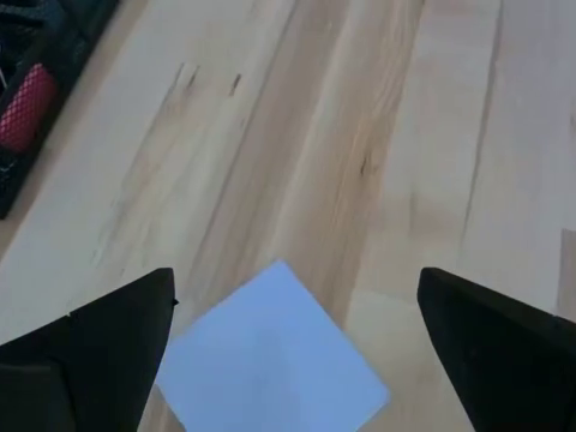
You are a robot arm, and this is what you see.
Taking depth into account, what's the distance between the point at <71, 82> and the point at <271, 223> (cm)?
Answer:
15.4 cm
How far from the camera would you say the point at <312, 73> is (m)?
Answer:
0.229 m
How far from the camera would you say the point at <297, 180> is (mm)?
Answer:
203 mm
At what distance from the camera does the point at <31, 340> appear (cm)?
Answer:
6.2 cm
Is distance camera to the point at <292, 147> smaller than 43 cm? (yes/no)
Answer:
Yes
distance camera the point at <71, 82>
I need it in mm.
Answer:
228 mm
